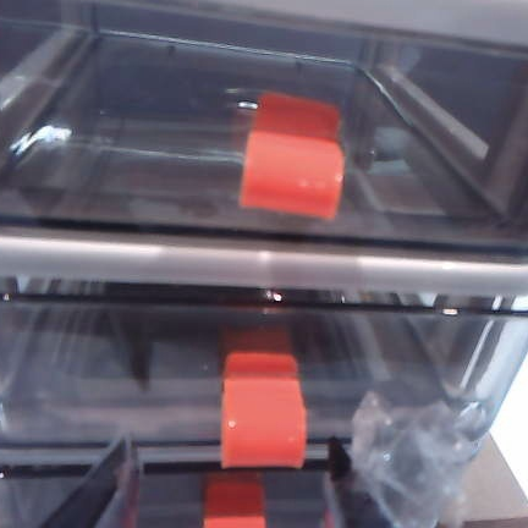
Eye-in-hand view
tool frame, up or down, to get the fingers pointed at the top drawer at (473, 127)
up
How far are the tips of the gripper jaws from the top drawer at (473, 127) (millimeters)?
78 millimeters
